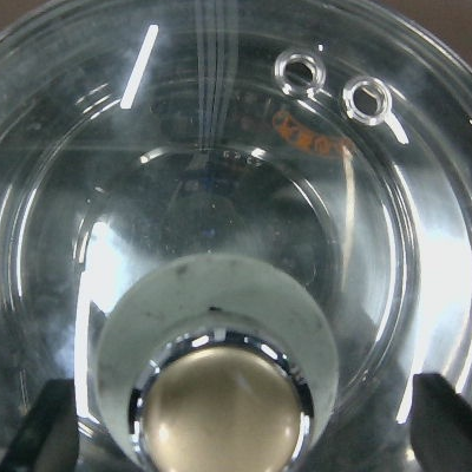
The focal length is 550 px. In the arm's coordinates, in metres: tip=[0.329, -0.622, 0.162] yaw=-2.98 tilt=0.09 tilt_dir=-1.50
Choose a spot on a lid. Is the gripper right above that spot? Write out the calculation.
Lid: at (434, 250)
Spot straight below the gripper: (239, 386)
Error right in the picture ≈ 0.089 m
Error up in the picture ≈ 0.028 m
Picture right, in the arm's axes = (cos(yaw), sin(yaw)) = (cos(-2.98), sin(-2.98)) = (-0.987, -0.161)
Picture up, in the arm's axes = (-sin(yaw), cos(yaw)) = (0.161, -0.987)
Move = error right × picture right + error up × picture up = 0.089 × (-0.987, -0.161) + 0.028 × (0.161, -0.987) = (-0.083, -0.042) m
New position = tip + move = (0.329, -0.622) + (-0.083, -0.042) = (0.246, -0.664) m
Length of the move = √((-0.083)² + (-0.042)²) = 0.093 m
Lined up (within 0.02 m)? 0.093 ≥ 0.02, so no
